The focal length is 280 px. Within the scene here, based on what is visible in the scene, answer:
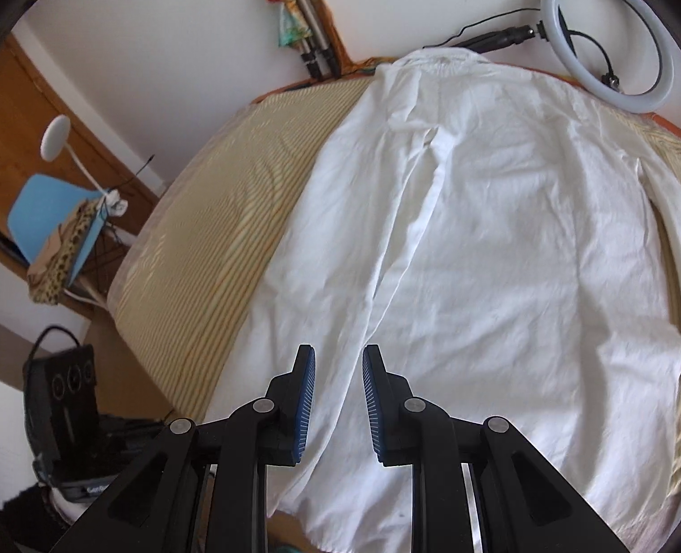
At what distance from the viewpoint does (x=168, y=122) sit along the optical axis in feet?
2.773

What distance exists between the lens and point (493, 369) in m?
0.133

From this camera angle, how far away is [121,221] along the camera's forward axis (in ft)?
3.858

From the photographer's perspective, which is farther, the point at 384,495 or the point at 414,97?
the point at 414,97

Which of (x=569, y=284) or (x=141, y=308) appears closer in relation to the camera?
(x=569, y=284)

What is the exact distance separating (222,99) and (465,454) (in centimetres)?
93.9

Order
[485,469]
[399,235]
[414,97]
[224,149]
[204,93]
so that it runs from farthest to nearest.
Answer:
1. [204,93]
2. [224,149]
3. [414,97]
4. [399,235]
5. [485,469]

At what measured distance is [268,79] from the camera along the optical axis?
55.6cm

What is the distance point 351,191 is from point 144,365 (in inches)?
11.78

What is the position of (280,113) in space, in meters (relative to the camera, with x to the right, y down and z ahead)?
(-0.109, -0.298, 0.433)

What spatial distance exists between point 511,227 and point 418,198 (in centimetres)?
7.5

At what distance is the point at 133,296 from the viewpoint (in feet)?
1.110

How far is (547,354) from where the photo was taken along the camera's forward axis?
0.406 ft

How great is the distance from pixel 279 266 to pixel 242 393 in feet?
0.350

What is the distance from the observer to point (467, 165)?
8.34 inches

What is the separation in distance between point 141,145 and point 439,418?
5.566 ft

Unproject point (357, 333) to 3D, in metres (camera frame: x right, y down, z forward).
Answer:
(0.011, 0.036, 0.175)

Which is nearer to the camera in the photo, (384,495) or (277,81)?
(384,495)

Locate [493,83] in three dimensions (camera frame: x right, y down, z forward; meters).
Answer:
(0.202, -0.256, 0.256)

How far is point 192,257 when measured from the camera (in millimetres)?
306

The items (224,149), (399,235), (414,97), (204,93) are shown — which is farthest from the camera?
(204,93)

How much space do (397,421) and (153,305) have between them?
0.343 metres

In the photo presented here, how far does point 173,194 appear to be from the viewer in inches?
18.69
